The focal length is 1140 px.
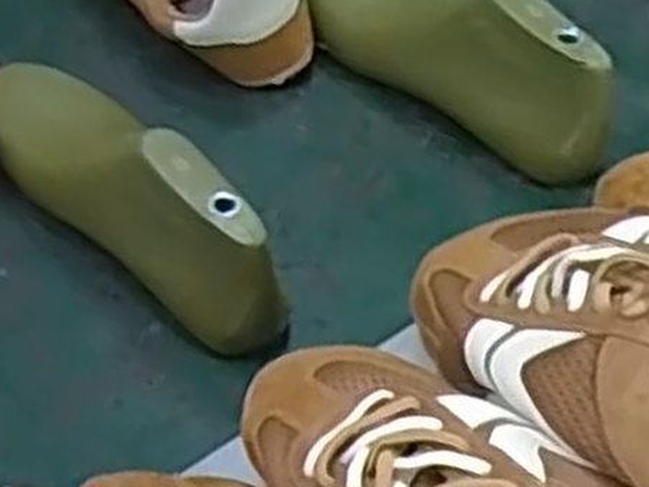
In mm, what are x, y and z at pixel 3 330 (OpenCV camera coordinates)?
(-175, 47, 606)

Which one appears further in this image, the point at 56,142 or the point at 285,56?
the point at 285,56

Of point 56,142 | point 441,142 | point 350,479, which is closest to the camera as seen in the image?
point 350,479

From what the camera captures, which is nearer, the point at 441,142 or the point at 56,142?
the point at 56,142

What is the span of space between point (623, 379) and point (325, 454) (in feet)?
0.333

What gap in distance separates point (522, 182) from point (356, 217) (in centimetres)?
10.3

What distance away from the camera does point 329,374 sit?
438 millimetres

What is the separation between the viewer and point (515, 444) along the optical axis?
381 mm

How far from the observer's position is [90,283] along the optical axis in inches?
24.68

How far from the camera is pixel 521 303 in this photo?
43.4 centimetres

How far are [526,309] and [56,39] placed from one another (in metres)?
0.463

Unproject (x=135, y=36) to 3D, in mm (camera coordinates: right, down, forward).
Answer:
(-130, -142, 789)

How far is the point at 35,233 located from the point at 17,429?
0.132m

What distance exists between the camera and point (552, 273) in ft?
1.431

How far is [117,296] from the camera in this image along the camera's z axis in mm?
620

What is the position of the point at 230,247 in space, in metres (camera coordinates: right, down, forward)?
(-0.045, 0.002, 0.551)

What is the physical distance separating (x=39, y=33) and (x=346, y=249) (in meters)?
0.286

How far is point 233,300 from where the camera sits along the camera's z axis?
1.840ft

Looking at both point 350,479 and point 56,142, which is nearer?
point 350,479

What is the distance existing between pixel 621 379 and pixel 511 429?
0.142ft

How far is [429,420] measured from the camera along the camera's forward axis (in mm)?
394

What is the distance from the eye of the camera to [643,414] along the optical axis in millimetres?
358

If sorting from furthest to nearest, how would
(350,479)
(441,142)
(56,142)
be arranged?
(441,142)
(56,142)
(350,479)
